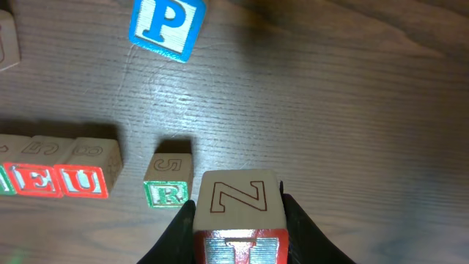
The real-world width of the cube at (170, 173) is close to 3 cm.
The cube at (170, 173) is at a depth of 17 cm.
